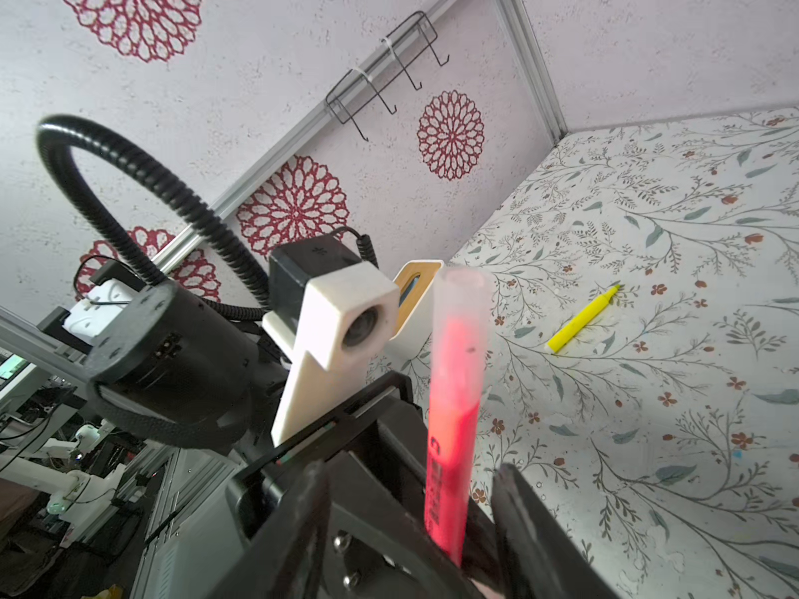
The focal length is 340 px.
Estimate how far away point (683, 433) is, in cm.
30.4
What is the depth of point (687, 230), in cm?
43.1
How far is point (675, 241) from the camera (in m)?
0.431
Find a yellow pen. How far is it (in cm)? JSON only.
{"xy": [599, 302], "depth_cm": 43.0}
